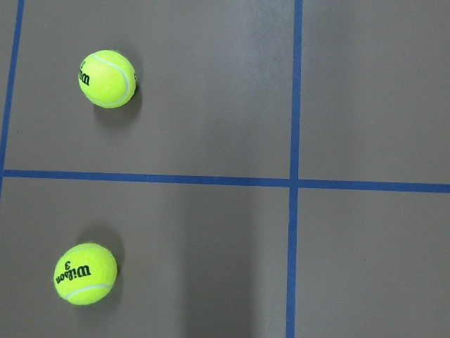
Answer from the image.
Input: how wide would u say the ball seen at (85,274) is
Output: 6.6 cm
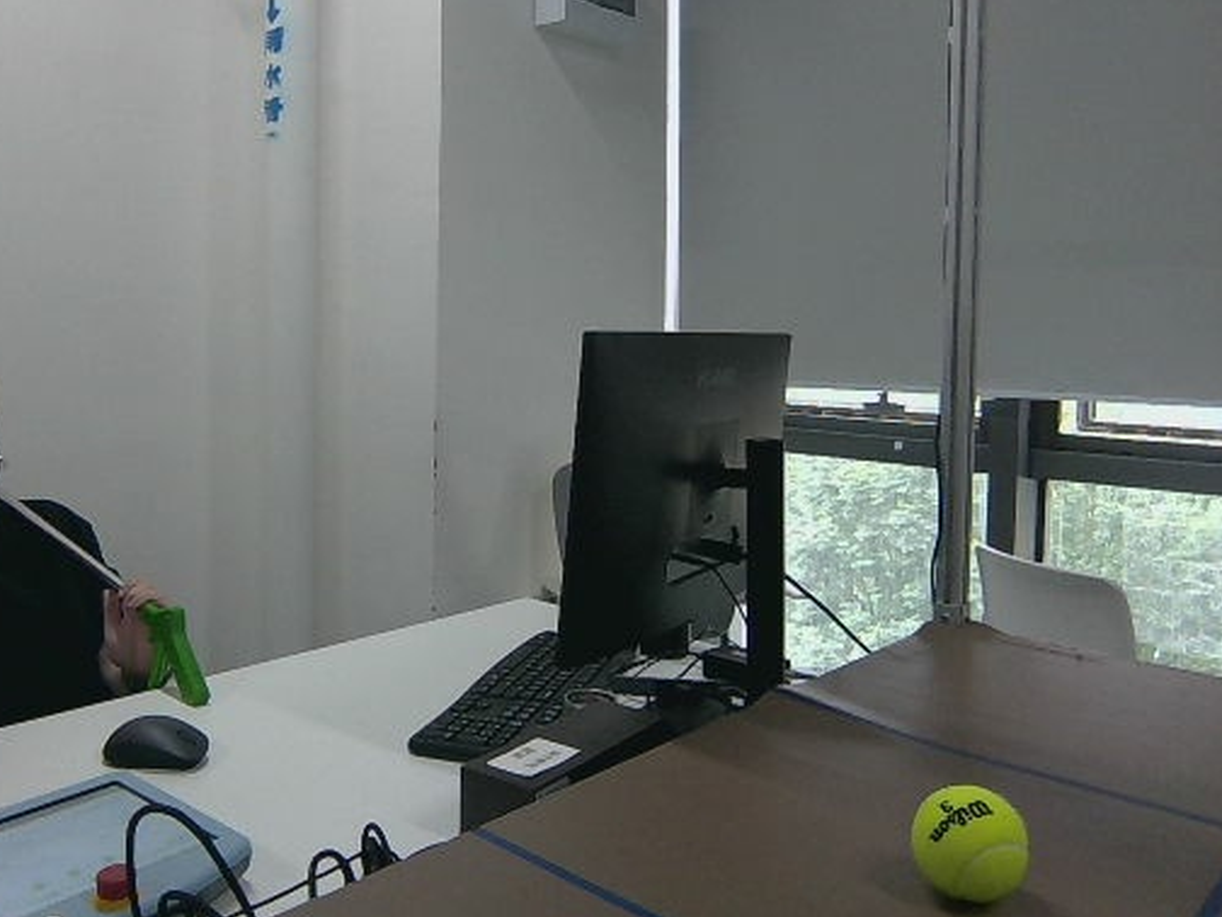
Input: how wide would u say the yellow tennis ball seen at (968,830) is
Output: 6.6 cm
